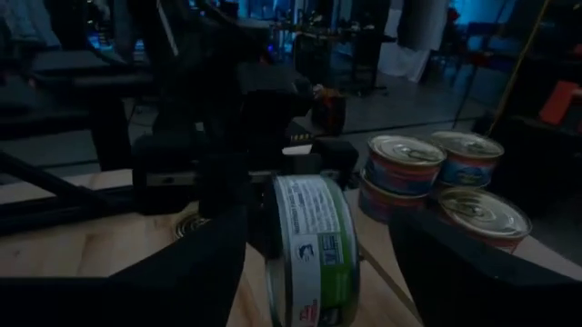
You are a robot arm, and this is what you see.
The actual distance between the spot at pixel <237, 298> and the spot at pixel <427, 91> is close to 4.61 m.
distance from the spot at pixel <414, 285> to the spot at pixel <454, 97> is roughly 4.70 m
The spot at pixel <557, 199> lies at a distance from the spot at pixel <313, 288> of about 2.80 m.
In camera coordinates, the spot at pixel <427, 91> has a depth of 4.33 m.
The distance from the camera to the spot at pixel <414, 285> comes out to 0.09 m.
